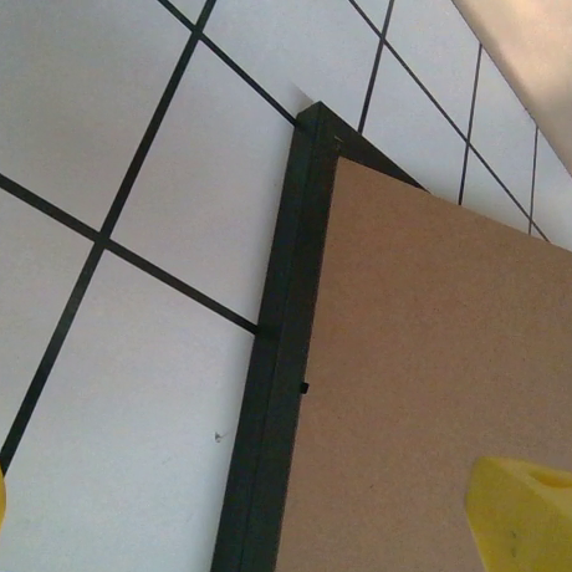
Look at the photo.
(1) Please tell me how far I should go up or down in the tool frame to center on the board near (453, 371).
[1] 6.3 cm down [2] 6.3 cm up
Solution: 1
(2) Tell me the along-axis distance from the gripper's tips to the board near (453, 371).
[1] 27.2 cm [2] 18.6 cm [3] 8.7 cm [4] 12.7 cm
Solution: 4
